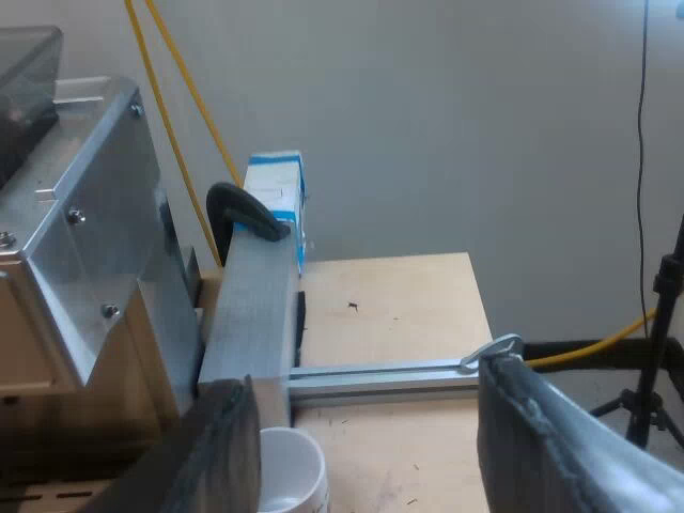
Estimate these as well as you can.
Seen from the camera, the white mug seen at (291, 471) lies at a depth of 545 mm.
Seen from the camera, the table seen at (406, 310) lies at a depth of 791 mm.
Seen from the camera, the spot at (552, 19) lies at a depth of 1232 mm.
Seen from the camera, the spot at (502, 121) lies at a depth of 1347 mm.
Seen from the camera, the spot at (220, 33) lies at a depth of 1237 mm.
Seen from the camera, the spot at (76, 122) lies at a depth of 465 mm.
